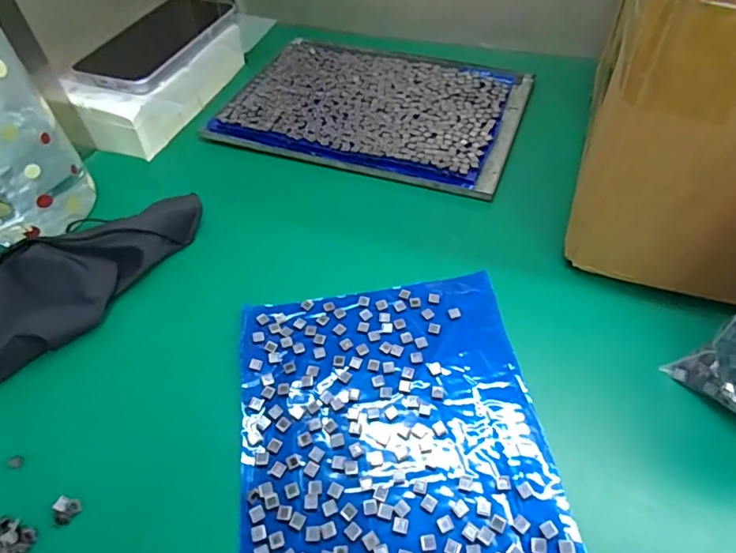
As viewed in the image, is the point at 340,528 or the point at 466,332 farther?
the point at 466,332

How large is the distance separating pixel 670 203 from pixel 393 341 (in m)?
0.16

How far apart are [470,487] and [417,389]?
5.5cm

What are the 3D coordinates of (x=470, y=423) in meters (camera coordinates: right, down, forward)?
(0.053, 0.075, 0.262)

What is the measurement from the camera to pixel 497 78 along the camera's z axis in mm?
463

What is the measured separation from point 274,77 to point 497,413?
364 millimetres

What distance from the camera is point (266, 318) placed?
1.004ft

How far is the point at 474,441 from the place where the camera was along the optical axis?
0.840ft

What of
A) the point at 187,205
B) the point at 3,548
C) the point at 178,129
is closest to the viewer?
the point at 3,548

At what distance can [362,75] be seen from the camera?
1.548ft

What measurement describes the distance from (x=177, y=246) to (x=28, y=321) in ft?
0.32

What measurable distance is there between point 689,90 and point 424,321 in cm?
17.2

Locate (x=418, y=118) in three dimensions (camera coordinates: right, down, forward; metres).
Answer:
(0.042, -0.131, 0.424)

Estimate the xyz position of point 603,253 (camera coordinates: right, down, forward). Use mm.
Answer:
(139, -14, 300)

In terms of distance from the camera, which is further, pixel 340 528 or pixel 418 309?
pixel 418 309

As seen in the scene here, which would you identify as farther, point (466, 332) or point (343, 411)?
point (466, 332)

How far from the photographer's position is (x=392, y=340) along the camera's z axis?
11.58 inches

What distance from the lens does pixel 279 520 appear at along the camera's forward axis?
0.23m

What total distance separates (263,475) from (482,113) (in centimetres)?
32.8

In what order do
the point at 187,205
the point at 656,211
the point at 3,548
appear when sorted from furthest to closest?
the point at 187,205 → the point at 656,211 → the point at 3,548

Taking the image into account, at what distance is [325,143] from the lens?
40.7 centimetres

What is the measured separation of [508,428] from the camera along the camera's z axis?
25.8cm

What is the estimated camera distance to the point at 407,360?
0.29 metres
